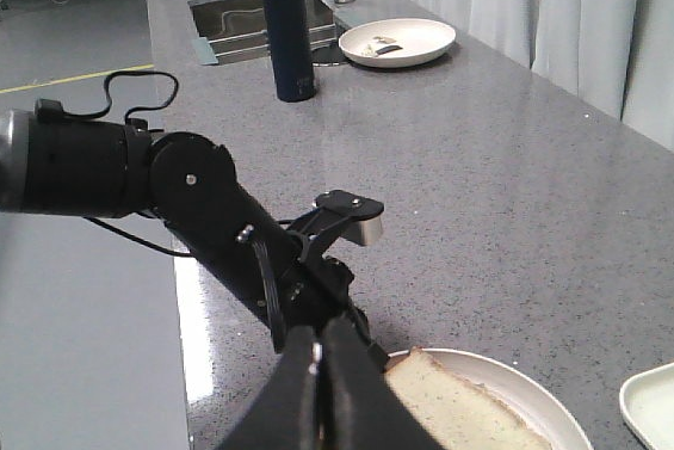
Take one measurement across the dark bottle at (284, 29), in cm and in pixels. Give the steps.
Real size ≈ 6.5 cm
Edge pixels: (266, 32), (307, 27)
Size in pixels = sqrt((307 - 266)^2 + (32 - 27)^2) = 41 px
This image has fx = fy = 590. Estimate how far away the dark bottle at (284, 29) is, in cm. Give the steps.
Depth = focal length * real size / size in pixels = 590 * 6.5 / 41 = 93.5 cm
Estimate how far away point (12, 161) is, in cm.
30.3
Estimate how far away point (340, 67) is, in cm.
111.5
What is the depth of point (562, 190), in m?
0.698
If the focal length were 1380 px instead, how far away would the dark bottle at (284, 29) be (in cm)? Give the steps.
Depth = focal length * real size / size in pixels = 1380 * 6.5 / 41 = 218.8 cm
